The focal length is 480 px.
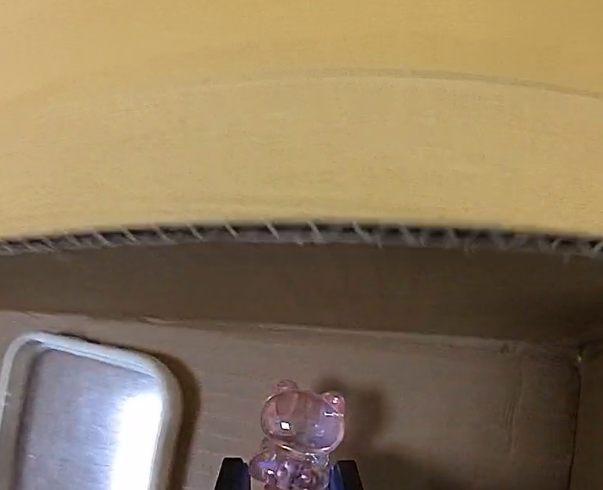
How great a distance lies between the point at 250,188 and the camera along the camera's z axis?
0.177 meters

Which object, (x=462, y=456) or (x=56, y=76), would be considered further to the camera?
(x=56, y=76)

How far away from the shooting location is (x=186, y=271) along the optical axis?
0.306ft

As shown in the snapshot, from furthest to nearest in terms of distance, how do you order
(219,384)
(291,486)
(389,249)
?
(219,384)
(291,486)
(389,249)

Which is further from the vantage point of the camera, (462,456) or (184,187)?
(184,187)

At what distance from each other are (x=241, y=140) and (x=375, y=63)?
63mm

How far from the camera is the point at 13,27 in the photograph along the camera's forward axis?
10.44 inches

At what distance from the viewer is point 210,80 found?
0.661 ft

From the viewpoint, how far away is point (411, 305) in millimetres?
104

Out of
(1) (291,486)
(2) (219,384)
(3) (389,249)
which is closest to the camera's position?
(3) (389,249)

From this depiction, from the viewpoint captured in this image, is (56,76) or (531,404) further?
(56,76)

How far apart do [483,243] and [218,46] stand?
0.181 meters

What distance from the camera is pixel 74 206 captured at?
192 mm

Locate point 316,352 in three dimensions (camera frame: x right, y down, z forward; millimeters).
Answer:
(4, 32, 142)

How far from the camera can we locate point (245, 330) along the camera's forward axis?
0.486 ft

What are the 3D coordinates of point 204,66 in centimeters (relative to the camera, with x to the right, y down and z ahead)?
(-4.2, -8.2, 20.5)

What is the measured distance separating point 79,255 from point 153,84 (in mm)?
145

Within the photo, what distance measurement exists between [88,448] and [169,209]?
3.69 inches

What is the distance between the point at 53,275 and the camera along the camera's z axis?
105 mm

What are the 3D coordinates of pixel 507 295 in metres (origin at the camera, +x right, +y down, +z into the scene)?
(0.040, 0.009, 0.087)

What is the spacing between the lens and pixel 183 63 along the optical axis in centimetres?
20.9

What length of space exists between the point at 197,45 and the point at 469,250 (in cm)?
18.8

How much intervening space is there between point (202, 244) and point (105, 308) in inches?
3.18
